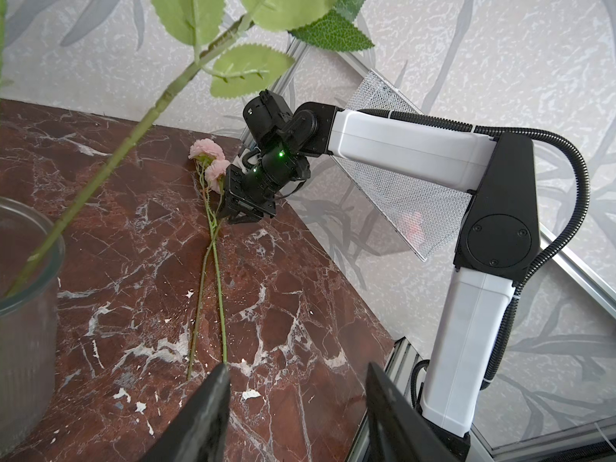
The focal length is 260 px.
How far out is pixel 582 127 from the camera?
0.485 metres

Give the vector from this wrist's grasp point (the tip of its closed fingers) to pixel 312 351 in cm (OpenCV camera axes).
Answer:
(1.2, 15.2, 37.4)

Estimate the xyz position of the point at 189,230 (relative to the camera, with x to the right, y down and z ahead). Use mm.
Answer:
(-214, -2, 457)

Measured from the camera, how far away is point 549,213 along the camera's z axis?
1.713ft

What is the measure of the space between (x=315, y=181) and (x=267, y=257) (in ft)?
1.015

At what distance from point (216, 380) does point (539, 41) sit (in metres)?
0.719

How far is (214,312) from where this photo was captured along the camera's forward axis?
389 mm

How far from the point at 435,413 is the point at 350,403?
17.3cm

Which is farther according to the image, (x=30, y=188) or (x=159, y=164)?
(x=159, y=164)

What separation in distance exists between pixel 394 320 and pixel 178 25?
0.724 meters

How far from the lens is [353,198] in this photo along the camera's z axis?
2.344ft

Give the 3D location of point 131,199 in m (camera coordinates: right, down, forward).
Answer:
(-0.294, -0.049, 0.419)

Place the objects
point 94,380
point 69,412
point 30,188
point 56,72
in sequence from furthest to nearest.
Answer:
point 56,72, point 30,188, point 94,380, point 69,412

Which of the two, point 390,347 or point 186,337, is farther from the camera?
point 390,347

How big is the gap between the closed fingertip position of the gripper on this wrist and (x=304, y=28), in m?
0.150

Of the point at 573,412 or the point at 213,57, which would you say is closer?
the point at 213,57

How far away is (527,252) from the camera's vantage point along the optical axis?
0.253m

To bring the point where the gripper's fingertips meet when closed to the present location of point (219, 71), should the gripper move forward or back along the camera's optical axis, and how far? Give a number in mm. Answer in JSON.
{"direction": "forward", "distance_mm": 32}

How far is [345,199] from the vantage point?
726 millimetres

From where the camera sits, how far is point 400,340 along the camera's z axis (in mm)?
690

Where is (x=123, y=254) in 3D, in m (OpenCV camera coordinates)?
(-0.262, 0.031, 0.355)

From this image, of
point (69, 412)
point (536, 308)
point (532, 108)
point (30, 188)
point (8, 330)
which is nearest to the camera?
point (8, 330)

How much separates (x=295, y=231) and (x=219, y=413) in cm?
60.2

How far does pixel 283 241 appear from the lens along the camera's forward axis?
2.034 ft

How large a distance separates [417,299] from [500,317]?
1.339ft

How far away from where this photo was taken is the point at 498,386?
60.3 centimetres

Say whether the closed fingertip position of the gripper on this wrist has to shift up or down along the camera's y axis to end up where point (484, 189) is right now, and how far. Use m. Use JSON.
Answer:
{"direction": "up", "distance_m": 0.088}
